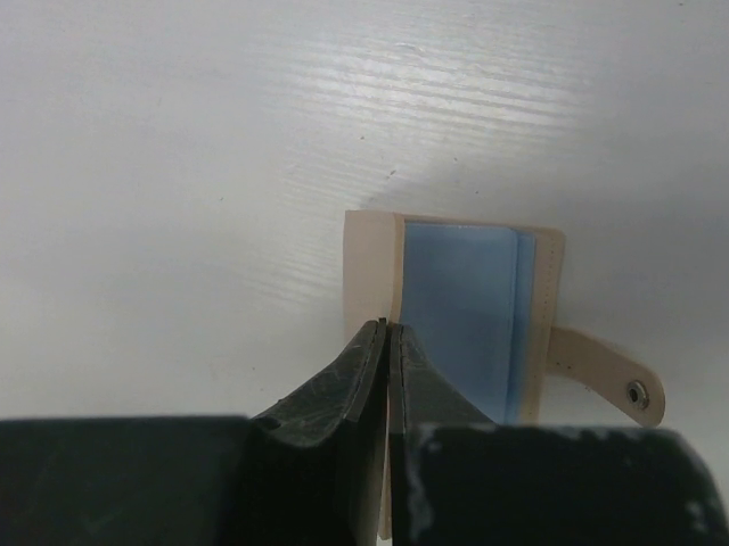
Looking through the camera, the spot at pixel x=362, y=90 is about 20.4 centimeters away.
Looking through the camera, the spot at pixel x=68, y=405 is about 28.3 centimeters away.
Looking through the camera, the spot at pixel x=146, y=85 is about 23.1 centimeters away.
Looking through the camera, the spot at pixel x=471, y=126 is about 19.5 centimeters away.
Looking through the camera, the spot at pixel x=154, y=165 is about 23.8 centimeters away.
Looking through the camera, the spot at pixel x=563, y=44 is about 17.9 centimeters away.
